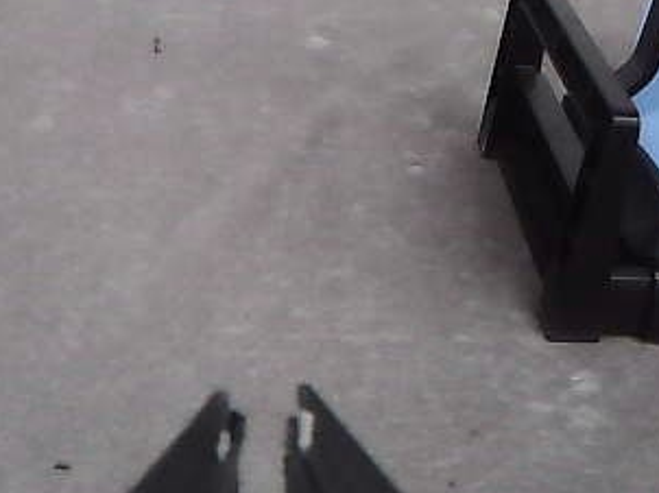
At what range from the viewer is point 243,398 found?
0.925 feet

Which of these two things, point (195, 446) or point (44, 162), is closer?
point (195, 446)

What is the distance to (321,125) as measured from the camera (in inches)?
16.15

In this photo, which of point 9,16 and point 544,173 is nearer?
point 544,173

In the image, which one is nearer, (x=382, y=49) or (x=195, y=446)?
(x=195, y=446)

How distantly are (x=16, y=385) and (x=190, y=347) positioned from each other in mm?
51

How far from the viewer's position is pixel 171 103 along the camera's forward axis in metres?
0.414

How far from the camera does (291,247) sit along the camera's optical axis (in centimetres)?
34.1

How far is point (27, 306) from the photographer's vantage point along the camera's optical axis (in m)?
0.303

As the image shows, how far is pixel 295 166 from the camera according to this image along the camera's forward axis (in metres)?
0.383

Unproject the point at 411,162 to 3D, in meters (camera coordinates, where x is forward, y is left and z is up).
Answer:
(0.394, -0.032, 0.033)

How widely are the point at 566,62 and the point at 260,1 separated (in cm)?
23.5

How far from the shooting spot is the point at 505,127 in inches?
15.46

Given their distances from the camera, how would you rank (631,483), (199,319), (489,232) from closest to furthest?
1. (631,483)
2. (199,319)
3. (489,232)

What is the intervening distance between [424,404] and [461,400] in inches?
0.45

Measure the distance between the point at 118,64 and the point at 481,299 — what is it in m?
0.205

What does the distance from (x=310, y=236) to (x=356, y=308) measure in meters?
0.040

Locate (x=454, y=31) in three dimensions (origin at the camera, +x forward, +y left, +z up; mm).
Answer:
(500, -63, 109)

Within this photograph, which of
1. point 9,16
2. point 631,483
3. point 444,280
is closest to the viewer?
point 631,483

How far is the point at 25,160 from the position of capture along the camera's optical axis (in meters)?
0.368

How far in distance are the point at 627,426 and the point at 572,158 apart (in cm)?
8.5

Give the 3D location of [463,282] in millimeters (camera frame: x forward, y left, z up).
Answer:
(335, -45, -12)

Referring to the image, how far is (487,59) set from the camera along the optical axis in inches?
18.77
